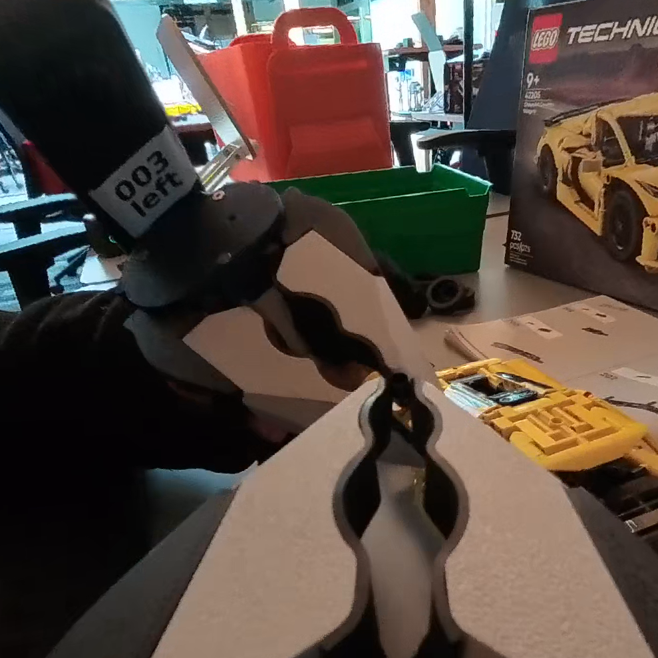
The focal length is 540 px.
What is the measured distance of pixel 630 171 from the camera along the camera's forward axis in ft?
1.717

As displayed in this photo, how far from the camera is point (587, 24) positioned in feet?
1.817

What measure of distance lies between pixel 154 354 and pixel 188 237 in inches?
2.18

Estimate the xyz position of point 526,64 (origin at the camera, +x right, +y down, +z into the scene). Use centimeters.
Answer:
(22.0, -27.5, 62.6)

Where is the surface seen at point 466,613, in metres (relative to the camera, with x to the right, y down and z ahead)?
(0.019, 0.039, 0.064)

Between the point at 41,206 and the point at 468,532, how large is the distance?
158.0cm

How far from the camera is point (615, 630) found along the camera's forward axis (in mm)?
59

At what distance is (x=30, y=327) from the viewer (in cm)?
34.3

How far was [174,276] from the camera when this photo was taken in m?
0.224

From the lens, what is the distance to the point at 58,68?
0.193 m

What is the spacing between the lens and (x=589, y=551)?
7.2cm

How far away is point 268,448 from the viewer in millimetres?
325

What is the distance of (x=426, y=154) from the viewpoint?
110.6cm

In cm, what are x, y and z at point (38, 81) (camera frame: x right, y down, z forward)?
(-8.2, -6.8, 19.1)
